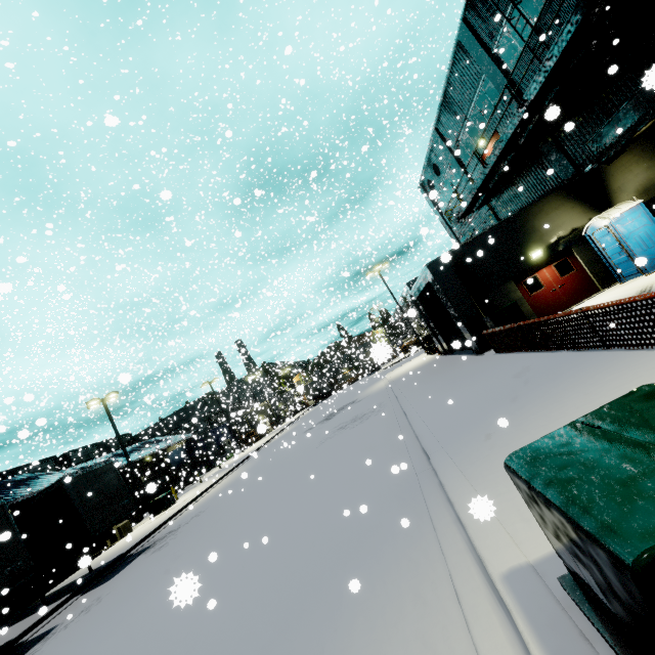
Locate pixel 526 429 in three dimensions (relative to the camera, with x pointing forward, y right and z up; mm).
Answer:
(5453, 3314, -1696)

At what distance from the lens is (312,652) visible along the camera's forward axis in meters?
3.70

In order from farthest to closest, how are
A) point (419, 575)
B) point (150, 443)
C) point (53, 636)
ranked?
1. point (150, 443)
2. point (53, 636)
3. point (419, 575)

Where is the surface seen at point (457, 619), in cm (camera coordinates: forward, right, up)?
(311, 124, -277)

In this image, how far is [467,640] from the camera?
9.44ft

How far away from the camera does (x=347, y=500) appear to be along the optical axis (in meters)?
7.52

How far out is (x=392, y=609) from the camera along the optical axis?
3666 millimetres

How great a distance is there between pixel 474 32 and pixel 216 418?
181 feet

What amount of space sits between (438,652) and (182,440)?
163 feet

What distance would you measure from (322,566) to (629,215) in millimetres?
16610

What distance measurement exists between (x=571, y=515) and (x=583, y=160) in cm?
1865

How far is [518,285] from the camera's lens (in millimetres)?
15359

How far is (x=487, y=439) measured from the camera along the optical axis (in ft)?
19.4

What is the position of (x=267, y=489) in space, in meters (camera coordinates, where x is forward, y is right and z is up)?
(13.41, -2.45, -6.64)

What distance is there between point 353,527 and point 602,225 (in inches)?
604

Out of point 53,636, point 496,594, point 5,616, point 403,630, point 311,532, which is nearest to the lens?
point 496,594

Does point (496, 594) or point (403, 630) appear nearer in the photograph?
point (496, 594)

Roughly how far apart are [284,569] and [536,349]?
910 centimetres

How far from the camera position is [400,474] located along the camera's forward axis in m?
7.32

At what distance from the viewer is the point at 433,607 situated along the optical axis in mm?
3402

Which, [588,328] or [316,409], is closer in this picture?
[588,328]

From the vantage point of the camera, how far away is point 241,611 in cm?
539

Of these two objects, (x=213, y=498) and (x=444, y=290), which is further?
(x=213, y=498)
